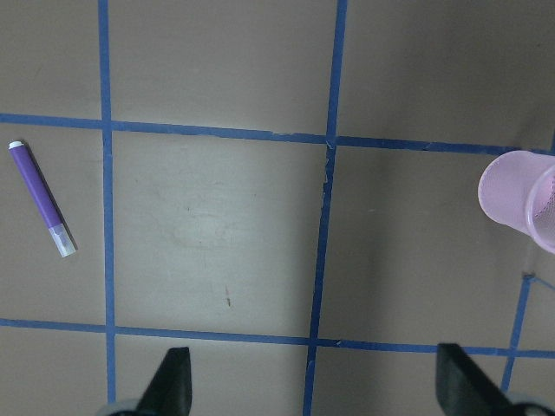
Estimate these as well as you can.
Looking at the wrist camera feed, what's the up/down separation between the pen and the gripper's pointing line? Answer: up 36 millimeters
Which way is the pen from the gripper, left or right? Answer: left
Determine if the end effector, advanced 700 millimeters along its pointing direction, would still be short of the pen. Answer: no
